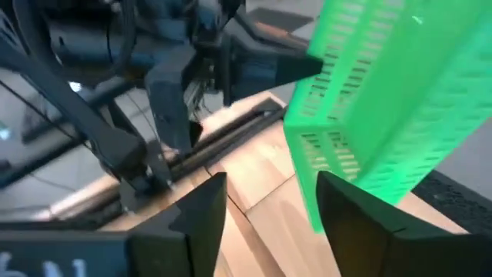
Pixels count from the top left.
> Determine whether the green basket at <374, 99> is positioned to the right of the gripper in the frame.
Yes.
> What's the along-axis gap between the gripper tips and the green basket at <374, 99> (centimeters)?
11.9
